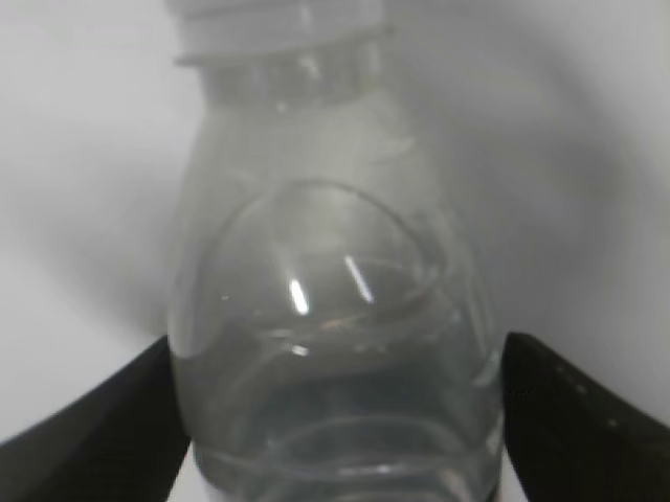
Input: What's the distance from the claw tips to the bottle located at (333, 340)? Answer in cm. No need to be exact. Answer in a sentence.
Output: The bottle lies roughly 1cm from the fingertips.
